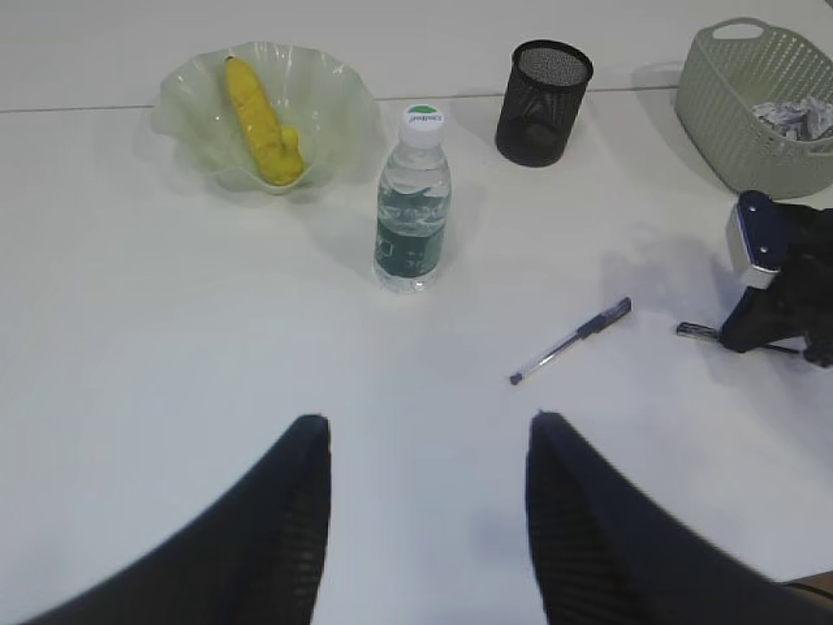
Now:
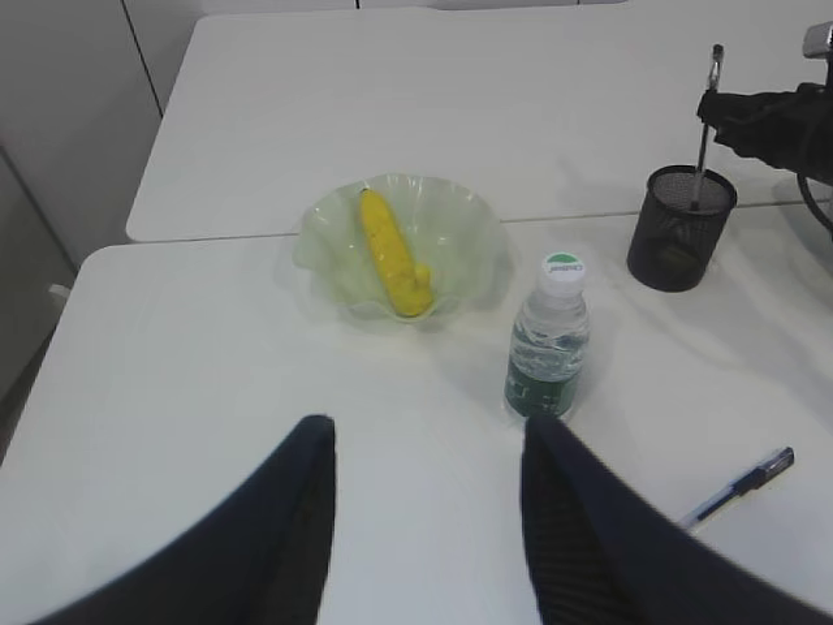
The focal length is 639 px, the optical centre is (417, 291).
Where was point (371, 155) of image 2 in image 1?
[239, 28]
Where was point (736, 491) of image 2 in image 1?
[579, 334]
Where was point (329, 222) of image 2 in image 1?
[192, 90]
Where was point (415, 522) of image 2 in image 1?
[287, 375]
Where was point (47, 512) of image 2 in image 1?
out of view
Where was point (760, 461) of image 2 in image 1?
[602, 309]
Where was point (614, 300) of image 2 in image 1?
[482, 174]
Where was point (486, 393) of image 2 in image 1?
[357, 259]
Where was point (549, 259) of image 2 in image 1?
[410, 110]
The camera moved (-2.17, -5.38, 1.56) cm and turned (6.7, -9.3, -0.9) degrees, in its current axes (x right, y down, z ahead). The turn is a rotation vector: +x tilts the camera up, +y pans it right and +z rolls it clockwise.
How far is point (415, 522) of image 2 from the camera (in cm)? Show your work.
Match in image 1: (287, 375)
Lens distortion: small
Without the rotation = (287, 375) rotated by (-6.7, 9.3, 0.9) degrees = (389, 449)
Parallax in y = 449 − 522 = -73 px
Pixels from centre = 449 − 291 = 158 px
Depth = (focal length × move down − pixels from centre × move ahead) / parallax = (639 × (-5.38) − 158 × 1.56) / (-73) = (-3437.82 − 246.48) / (-73) = -3684.3 / (-73) = 50.5 cm
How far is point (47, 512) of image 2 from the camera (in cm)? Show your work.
Match in image 1: out of view, so can't triangulate
Depth ≈ 51.5 cm
